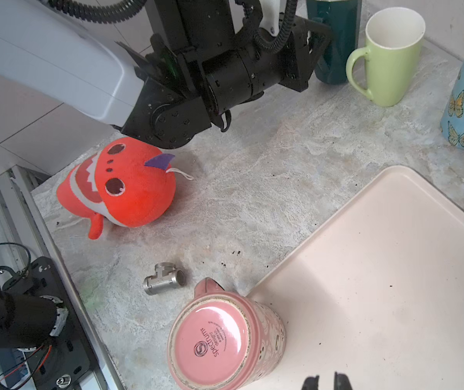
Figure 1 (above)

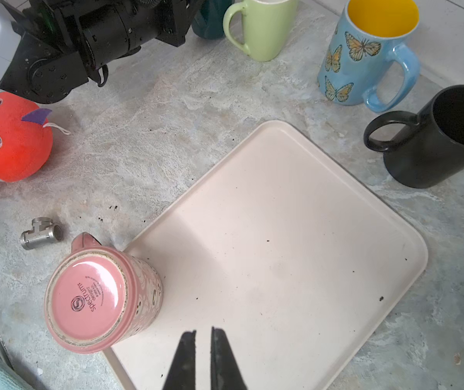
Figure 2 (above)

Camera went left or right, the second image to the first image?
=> left
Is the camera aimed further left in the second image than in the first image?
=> no
